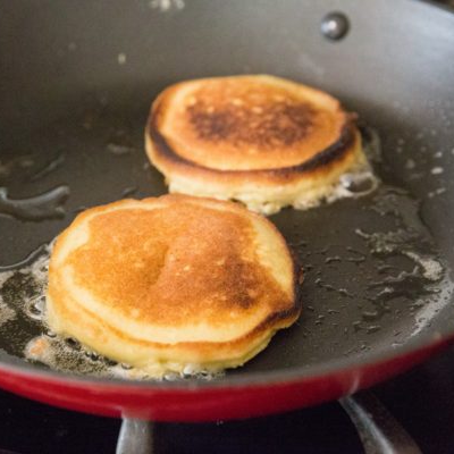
Length of the pancake located at <171, 284> (longest side) in millimeters? Digits only.
Answer: 100
camera to the pancake located at <171, 284> distance pls
I need it in millimeters. Digits only.
Answer: 502
